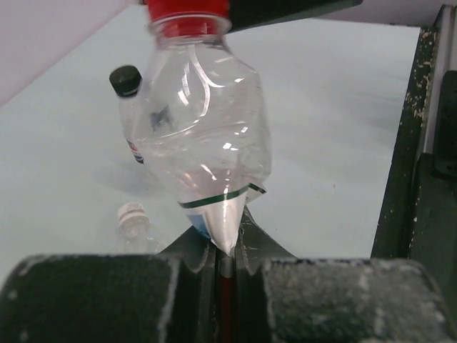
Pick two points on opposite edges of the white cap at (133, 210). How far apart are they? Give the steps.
True size ≈ 2.8 cm
Endpoints: (118, 215), (143, 208)
Size in pixels = √((143 − 118)² + (215 − 208)²) = 26 px
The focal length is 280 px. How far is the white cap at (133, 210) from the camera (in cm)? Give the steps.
Depth = focal length × true size ÷ size in pixels = 280 × 2.8 ÷ 26 = 30.2 cm
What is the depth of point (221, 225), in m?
0.087
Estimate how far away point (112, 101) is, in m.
0.511
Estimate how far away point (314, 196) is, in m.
0.337
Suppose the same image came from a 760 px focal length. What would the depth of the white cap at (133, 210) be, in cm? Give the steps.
Depth = focal length × true size ÷ size in pixels = 760 × 2.8 ÷ 26 = 81.8 cm
